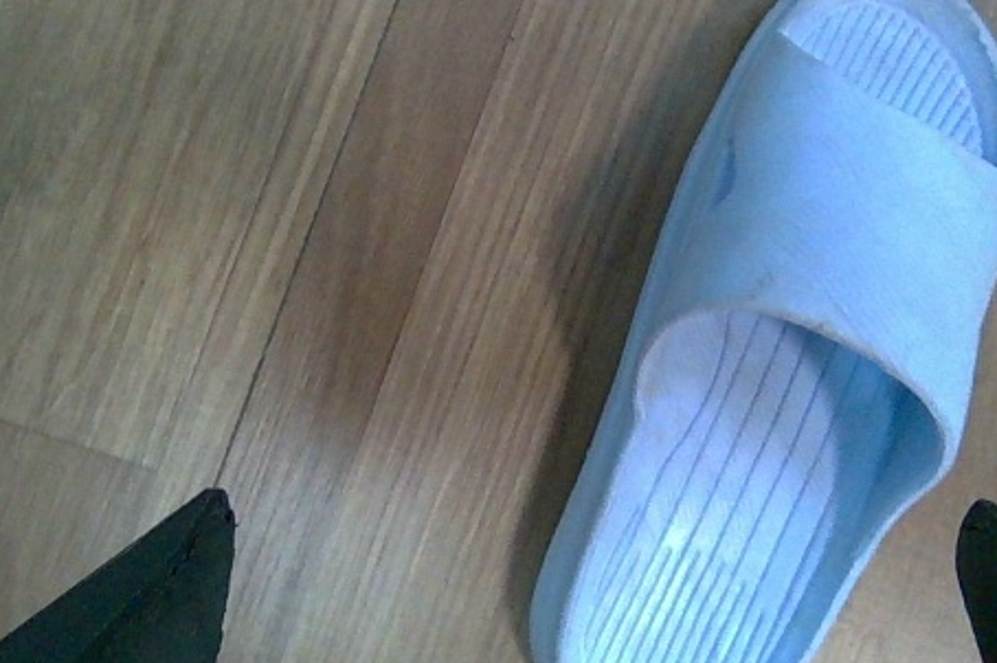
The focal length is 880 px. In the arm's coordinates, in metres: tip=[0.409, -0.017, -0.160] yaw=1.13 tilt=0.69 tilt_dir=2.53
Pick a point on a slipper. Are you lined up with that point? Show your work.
Slipper: at (789, 361)
Where the gripper would land if lowered vertically: (472, 482)
Offset right in the image ≈ 0.091 m
Offset up in the image ≈ 0.036 m
Image right, in the arm's axes = (cos(yaw), sin(yaw)) = (cos(1.13), sin(1.13)) = (0.427, 0.904)
Image up, in the arm's axes = (-sin(yaw), cos(yaw)) = (-0.904, 0.427)
Move = offset right · image right + offset up · image up = 0.091 · (0.427, 0.904) + 0.036 · (-0.904, 0.427) = (0.006, 0.098) m
New position = tip + move = (0.409, -0.017) + (0.006, 0.098) = (0.415, 0.081) m
Length of the move = √(0.006² + 0.098²) = 0.098 m
Lined up (within 0.02 m)? 0.098 ≥ 0.02, so no
